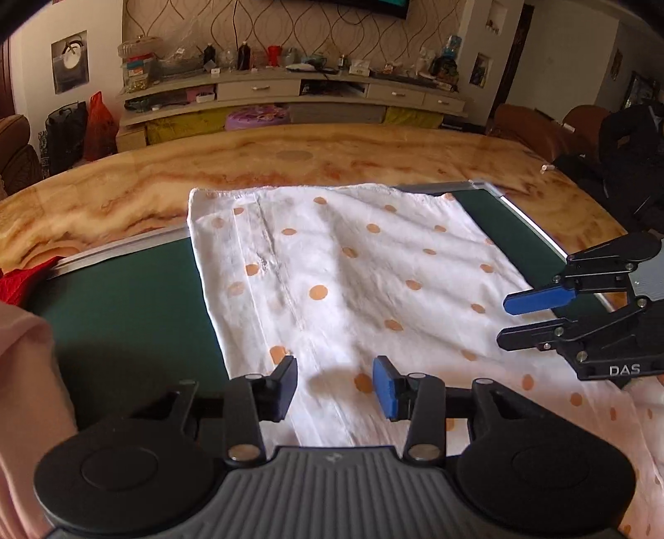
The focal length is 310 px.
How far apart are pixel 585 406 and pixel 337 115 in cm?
196.3

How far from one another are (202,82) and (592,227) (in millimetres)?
1771

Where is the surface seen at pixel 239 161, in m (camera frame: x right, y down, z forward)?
(-0.136, -0.175, 0.391)

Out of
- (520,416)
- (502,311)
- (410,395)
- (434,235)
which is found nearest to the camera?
(520,416)

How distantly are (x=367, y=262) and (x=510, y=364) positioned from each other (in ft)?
0.473

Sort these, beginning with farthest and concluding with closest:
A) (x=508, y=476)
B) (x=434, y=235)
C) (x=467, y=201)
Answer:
1. (x=467, y=201)
2. (x=434, y=235)
3. (x=508, y=476)

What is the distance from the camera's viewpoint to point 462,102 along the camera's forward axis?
206.2 centimetres

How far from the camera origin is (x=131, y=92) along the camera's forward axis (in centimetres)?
110.1

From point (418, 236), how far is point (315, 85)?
1.777m

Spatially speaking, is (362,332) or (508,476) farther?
(362,332)

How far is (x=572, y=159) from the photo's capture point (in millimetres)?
905

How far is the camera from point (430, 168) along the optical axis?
1.546 feet

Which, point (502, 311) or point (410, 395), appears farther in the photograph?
point (502, 311)

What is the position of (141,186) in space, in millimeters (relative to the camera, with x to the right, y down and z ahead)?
(-253, -129, 326)

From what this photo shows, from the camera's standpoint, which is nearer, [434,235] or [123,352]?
[123,352]

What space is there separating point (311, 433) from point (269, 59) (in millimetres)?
2038

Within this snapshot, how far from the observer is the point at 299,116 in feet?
5.345

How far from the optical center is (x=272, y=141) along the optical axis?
17.64 inches

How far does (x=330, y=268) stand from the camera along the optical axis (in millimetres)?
244

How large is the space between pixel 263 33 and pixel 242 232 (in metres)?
1.926

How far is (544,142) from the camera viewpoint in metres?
1.172

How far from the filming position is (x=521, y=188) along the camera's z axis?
1.702 ft

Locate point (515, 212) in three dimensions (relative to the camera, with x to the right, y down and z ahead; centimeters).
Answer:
(26.7, -10.9, 39.6)
